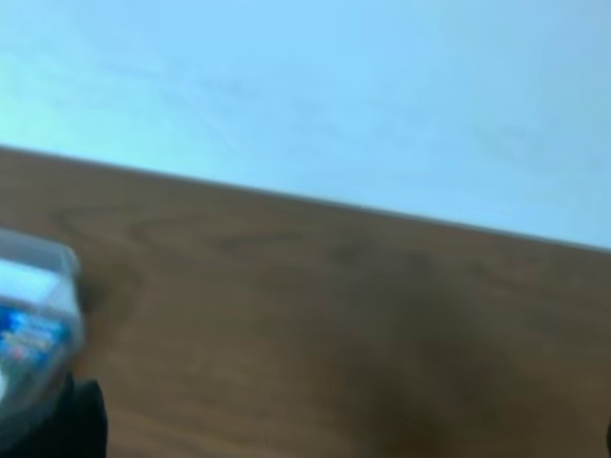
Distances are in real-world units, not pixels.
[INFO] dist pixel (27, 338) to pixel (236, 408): 19 cm.
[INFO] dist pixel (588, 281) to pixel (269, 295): 40 cm.
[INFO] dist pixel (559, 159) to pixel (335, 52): 29 cm.
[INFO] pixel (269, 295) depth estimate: 56 cm.
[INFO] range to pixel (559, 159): 57 cm.
